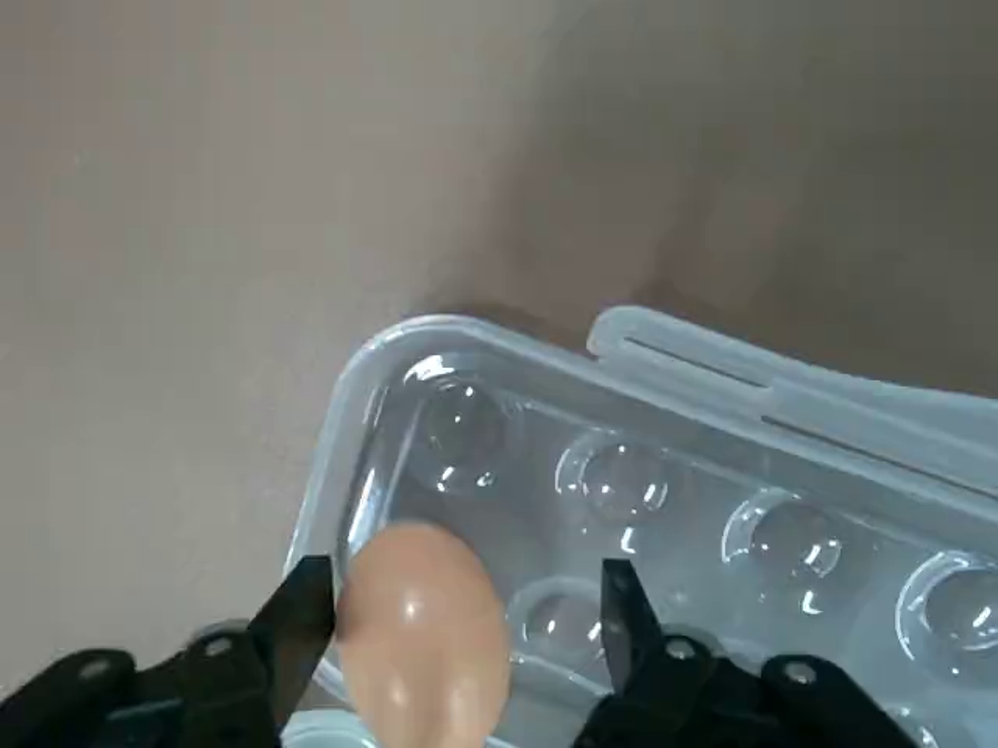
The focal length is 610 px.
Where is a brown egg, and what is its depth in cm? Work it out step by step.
Pixel: (421, 622)
Edges: (337, 635), (507, 635)
Size in the image = 507 − 337 = 170 px
Physical size ≈ 3.8 cm
Distance = focal length × physical size ÷ size in the image = 610 × 3.8 ÷ 170 = 13.6 cm
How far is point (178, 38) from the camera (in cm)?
16.2
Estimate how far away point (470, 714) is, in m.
0.127
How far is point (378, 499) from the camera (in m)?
0.170
